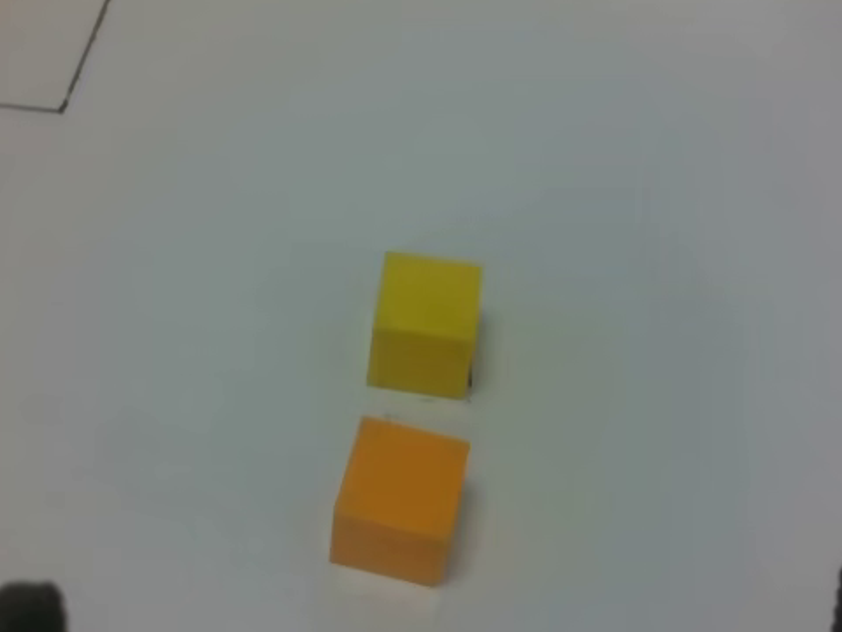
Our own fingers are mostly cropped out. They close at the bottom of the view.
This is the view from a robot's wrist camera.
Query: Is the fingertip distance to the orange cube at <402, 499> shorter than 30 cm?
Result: Yes.
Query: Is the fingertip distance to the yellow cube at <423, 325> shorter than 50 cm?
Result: Yes.
